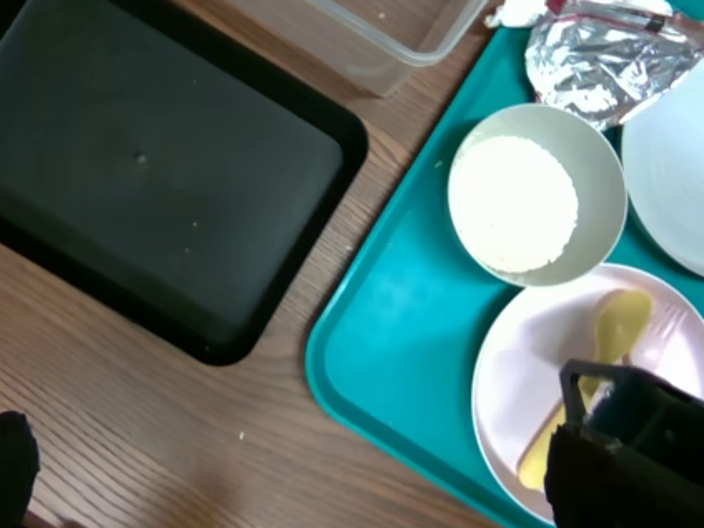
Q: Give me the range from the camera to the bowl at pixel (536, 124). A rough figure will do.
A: 0.36 m
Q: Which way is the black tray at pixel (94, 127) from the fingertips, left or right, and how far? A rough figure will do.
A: Left 0.14 m
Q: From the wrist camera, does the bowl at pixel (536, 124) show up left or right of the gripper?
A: Right
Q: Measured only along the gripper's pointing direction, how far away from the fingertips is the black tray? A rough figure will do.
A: 0.30 m
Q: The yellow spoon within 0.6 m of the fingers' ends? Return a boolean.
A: True
